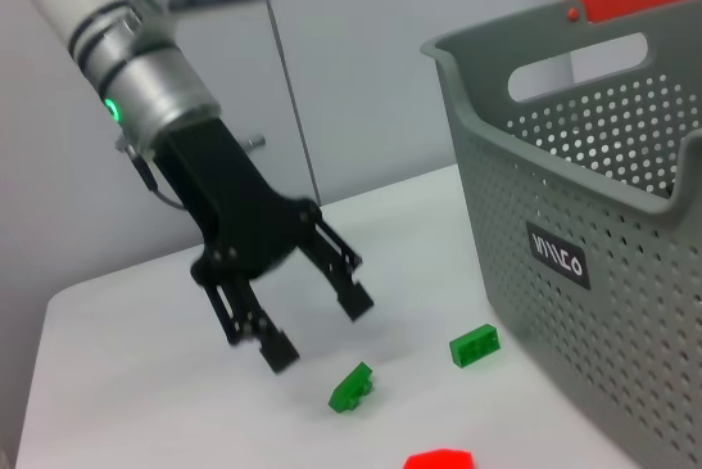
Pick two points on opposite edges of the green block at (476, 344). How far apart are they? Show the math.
Real size ≈ 3.4 cm
Endpoints: (452, 357), (497, 334)
Apparent size = √((497 − 452)² + (357 − 334)²) = 51 px
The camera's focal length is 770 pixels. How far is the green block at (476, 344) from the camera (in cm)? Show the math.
Distance = focal length × real size / apparent size = 770 × 3.4 / 51 = 51.3 cm
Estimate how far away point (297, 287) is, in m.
0.676
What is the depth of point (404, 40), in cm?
83.9
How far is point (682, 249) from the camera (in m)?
0.299
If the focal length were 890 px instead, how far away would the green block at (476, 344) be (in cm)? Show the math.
Distance = focal length × real size / apparent size = 890 × 3.4 / 51 = 59.3 cm
